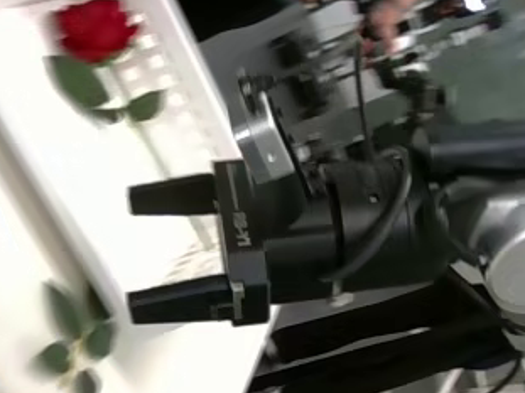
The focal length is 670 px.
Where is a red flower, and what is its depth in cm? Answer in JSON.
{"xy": [97, 29], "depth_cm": 69.2}
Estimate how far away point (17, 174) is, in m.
0.606
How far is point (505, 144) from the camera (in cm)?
40.0
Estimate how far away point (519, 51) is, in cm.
446.8
